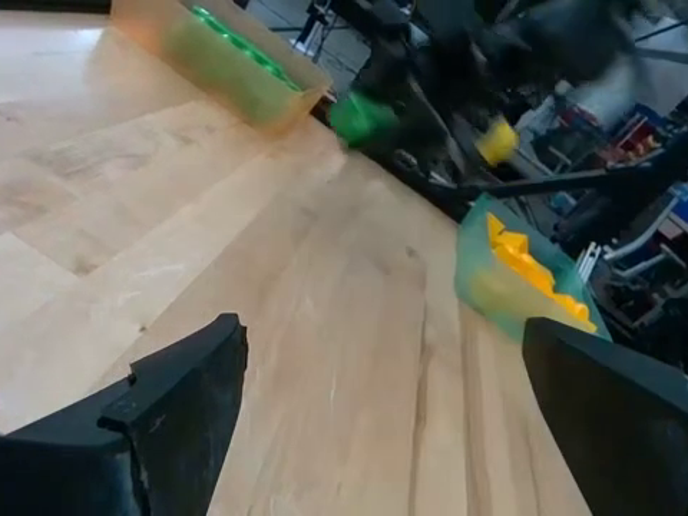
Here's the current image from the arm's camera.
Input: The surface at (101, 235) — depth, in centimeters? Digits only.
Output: 30.0
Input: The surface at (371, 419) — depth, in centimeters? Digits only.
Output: 32.4
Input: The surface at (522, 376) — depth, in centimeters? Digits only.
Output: 50.8
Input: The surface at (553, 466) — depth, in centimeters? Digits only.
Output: 41.5
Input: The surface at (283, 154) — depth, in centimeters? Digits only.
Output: 56.4
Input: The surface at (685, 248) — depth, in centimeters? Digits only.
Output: 362.6
